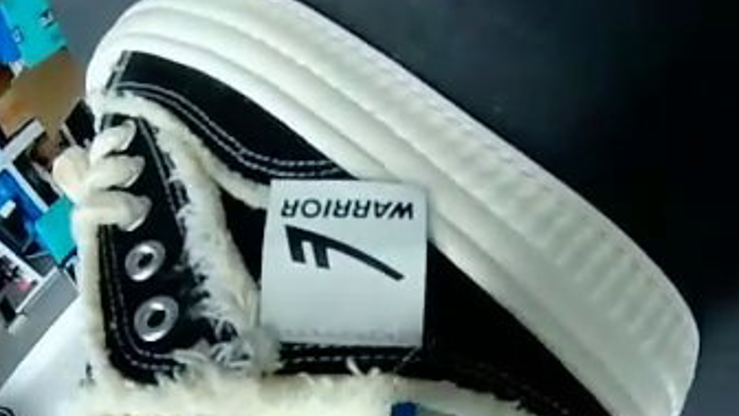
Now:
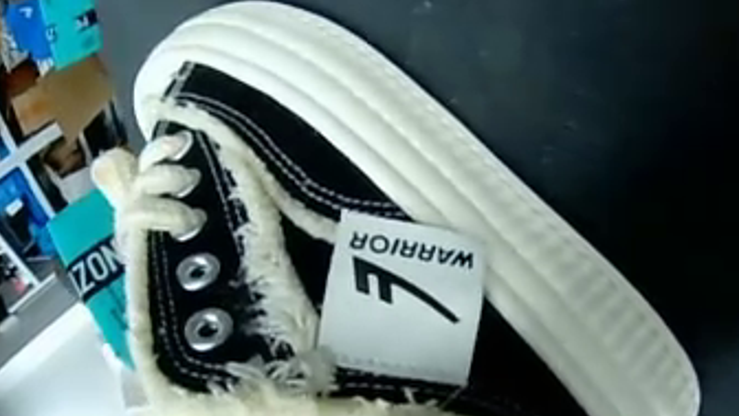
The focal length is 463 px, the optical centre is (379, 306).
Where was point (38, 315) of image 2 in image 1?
[45, 311]
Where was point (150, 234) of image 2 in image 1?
[100, 229]
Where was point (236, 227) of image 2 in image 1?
[178, 210]
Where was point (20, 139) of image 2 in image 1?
[4, 142]
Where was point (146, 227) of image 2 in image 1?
[95, 223]
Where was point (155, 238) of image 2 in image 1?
[104, 233]
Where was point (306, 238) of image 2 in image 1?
[246, 210]
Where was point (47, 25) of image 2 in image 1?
[12, 27]
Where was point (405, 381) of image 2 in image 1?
[353, 350]
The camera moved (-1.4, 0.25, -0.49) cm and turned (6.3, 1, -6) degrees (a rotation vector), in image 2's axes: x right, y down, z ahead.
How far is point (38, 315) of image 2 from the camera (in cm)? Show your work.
Match in image 1: (45, 311)
Lens distortion: too large to triangulate
Depth by eye: about 315.6 cm
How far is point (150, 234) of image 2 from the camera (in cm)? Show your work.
Match in image 1: (100, 229)
Lens distortion: too large to triangulate
Depth by eye: about 11.6 cm
